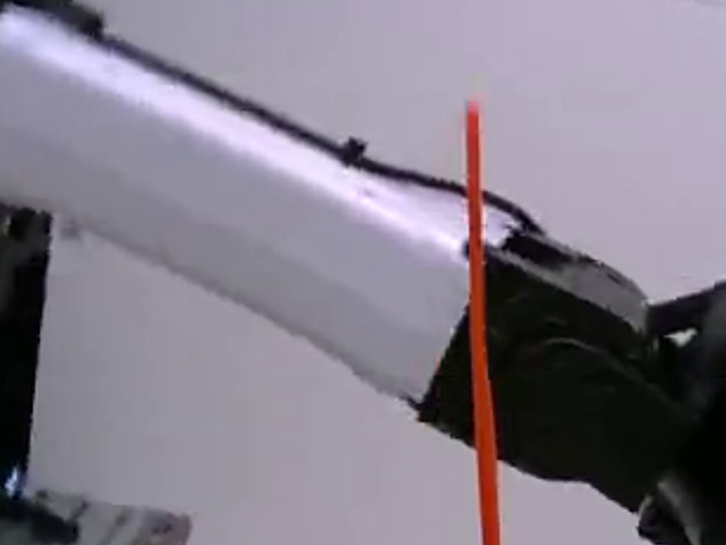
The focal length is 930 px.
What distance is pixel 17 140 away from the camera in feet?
0.985

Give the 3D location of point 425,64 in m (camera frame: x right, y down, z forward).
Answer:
(0.055, -0.178, 0.803)

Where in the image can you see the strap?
[482,345]

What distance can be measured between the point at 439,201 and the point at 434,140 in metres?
0.528

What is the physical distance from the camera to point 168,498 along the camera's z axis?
910 millimetres

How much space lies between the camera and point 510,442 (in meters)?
0.264

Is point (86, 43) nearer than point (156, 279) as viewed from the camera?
Yes

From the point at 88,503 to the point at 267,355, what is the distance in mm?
226

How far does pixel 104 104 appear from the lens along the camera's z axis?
0.958 feet

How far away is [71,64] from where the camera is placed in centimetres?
29.4

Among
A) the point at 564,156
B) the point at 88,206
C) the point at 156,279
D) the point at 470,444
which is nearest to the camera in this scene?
the point at 470,444

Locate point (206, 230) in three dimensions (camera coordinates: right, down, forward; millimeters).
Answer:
(-47, -13, 291)

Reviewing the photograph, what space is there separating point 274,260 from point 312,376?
59.5 centimetres

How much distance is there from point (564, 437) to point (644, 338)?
37 millimetres

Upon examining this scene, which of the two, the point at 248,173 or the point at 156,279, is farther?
the point at 156,279

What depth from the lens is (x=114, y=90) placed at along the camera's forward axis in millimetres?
291

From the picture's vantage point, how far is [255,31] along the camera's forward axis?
80.8cm

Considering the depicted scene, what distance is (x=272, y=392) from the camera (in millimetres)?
879
